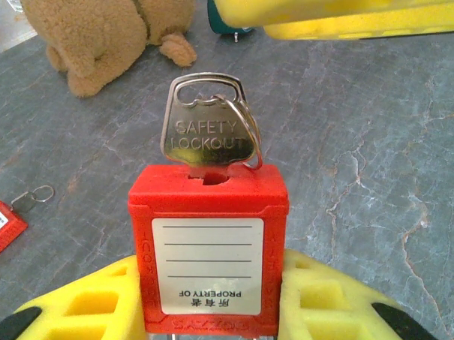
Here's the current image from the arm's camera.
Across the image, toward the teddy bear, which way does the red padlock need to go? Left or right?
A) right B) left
B
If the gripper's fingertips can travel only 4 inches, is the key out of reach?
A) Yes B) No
B
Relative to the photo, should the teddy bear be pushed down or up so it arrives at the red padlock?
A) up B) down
B
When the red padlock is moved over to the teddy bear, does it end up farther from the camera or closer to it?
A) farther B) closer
A
